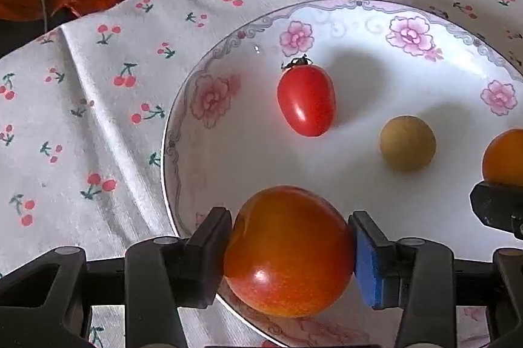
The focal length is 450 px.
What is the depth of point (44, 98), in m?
0.22
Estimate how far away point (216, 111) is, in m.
0.20
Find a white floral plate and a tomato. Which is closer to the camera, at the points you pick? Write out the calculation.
White floral plate: at (391, 59), depth ≈ 23.9 cm
Tomato: at (289, 256), depth ≈ 12.0 cm
Compare the depths: 12.0 < 23.9
Closer to the camera: tomato
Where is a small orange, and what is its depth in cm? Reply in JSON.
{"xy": [519, 157], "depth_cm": 16.1}
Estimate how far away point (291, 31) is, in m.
0.23
